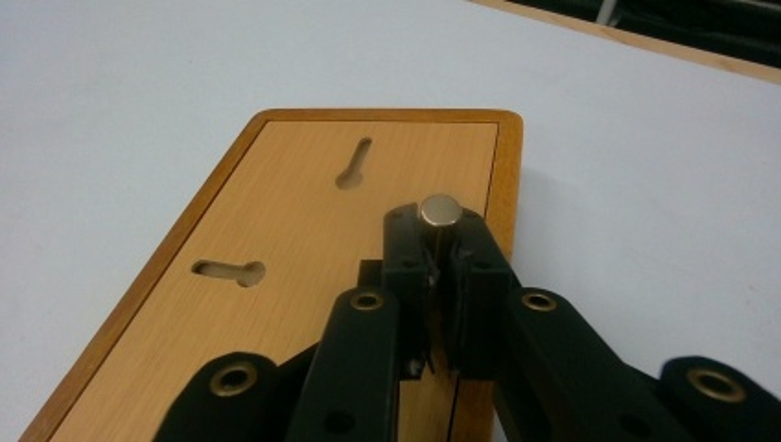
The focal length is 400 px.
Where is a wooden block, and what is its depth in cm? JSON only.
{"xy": [271, 216], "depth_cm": 13.7}
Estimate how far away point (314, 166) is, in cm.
15.7
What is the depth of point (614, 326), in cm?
14.1
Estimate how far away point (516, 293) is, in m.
0.072
